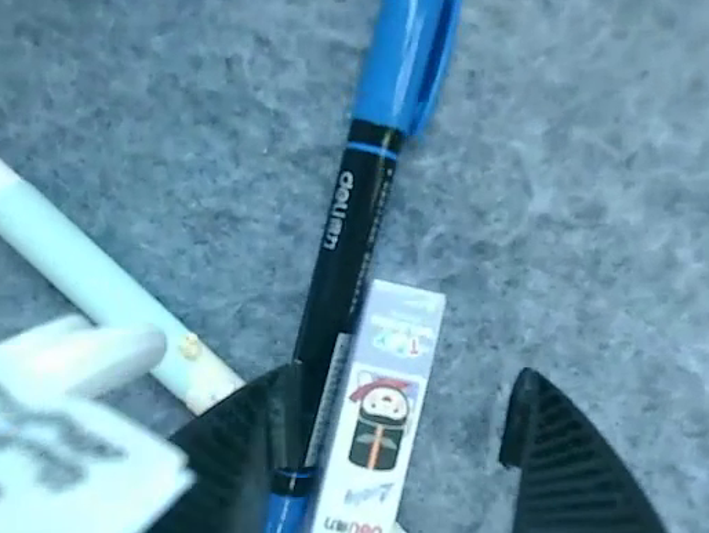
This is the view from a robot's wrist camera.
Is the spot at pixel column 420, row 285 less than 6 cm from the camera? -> No.
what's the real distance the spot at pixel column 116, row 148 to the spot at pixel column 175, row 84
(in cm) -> 2.0
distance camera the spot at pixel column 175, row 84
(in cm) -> 13.8
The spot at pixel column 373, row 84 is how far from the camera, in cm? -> 13.1
